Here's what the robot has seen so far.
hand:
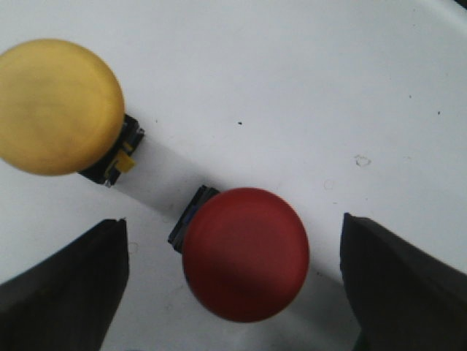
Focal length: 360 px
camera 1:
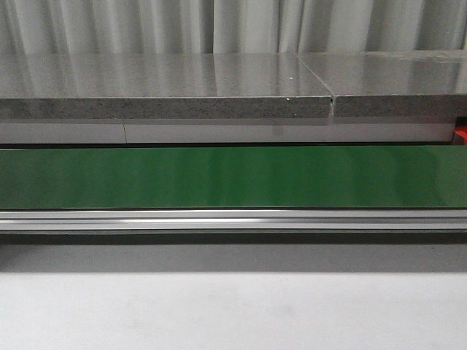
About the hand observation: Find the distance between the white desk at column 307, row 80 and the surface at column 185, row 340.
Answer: 5.7 inches
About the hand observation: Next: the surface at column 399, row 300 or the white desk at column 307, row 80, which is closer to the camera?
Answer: the surface at column 399, row 300
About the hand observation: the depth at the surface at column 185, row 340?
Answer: 6.7 inches
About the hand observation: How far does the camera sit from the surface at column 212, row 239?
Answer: 4.1 inches
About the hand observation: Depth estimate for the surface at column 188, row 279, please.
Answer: 4.0 inches
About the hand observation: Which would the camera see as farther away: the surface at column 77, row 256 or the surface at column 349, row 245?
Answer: the surface at column 349, row 245
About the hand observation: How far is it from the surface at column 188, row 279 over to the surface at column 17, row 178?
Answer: 4.3 inches
